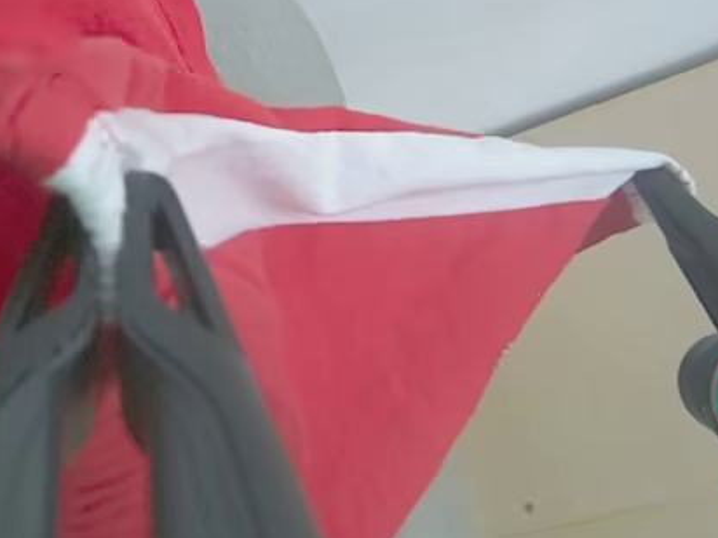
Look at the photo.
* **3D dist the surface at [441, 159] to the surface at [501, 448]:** 1169 mm
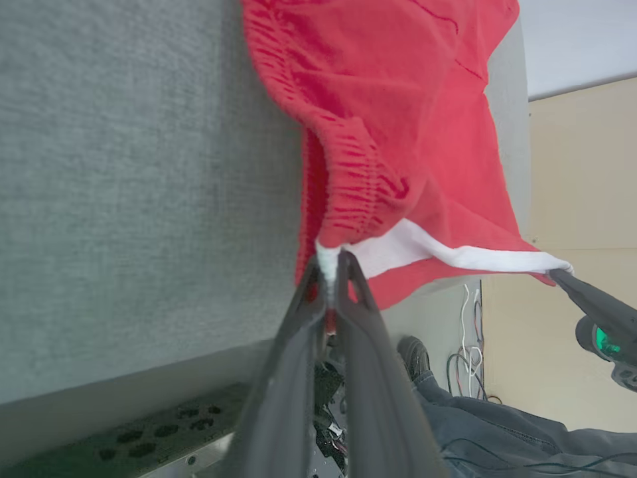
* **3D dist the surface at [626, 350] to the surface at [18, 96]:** 401 mm
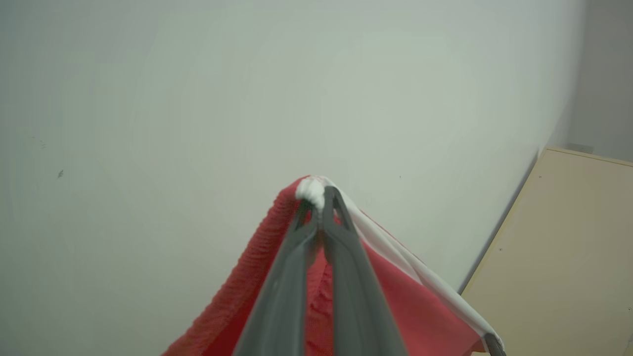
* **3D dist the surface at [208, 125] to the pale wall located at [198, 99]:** 37 mm
